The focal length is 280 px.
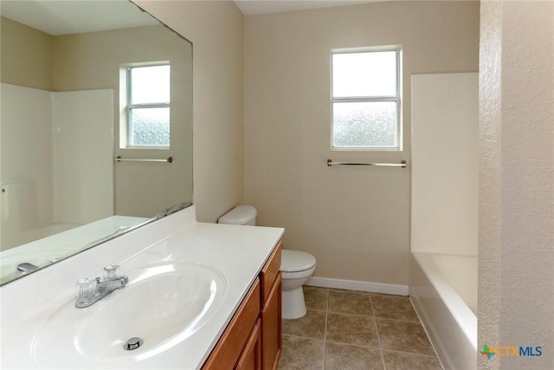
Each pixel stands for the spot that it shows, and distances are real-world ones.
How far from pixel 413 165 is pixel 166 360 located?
2.32 metres

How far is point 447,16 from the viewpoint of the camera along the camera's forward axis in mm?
2285

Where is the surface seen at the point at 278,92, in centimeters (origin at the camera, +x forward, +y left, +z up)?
(260, -1, 86)

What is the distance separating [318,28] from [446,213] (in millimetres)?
1955

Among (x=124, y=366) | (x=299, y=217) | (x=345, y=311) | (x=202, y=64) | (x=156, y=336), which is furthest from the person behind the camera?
(x=299, y=217)

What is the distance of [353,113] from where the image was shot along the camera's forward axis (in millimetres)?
2576

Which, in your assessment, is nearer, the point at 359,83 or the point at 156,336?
the point at 156,336

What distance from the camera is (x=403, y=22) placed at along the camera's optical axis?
235 centimetres

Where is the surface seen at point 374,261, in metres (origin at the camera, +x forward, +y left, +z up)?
(2.54, -0.88, -0.69)

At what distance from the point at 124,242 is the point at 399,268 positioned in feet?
7.34

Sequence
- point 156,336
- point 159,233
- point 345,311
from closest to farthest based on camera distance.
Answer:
point 156,336, point 159,233, point 345,311

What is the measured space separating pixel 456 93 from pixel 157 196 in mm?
2397

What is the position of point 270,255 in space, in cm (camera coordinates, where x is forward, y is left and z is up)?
(135, 3, -34)

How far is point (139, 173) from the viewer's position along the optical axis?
135cm

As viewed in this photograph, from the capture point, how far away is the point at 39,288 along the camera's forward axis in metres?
0.82

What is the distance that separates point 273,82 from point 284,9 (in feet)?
2.06

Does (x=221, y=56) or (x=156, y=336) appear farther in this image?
(x=221, y=56)

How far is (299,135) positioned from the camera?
258cm

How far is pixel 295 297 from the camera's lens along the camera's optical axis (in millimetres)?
2156

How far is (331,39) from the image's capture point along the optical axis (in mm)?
2482

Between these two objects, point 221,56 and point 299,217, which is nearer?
point 221,56

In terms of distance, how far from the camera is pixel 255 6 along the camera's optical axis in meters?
2.45

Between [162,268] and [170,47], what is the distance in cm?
113
